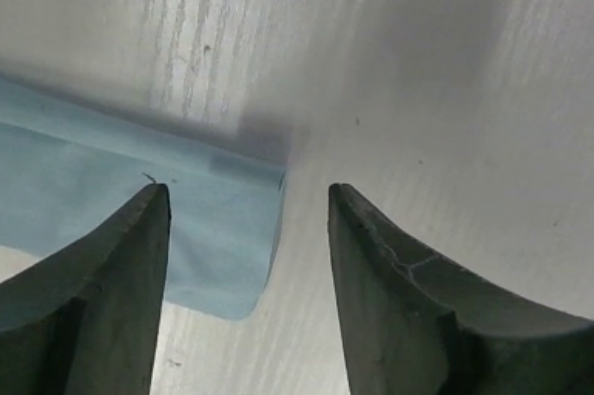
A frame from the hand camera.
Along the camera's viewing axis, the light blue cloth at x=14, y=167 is 20.0 centimetres out.
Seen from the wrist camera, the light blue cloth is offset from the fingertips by 7.9 centimetres to the left.
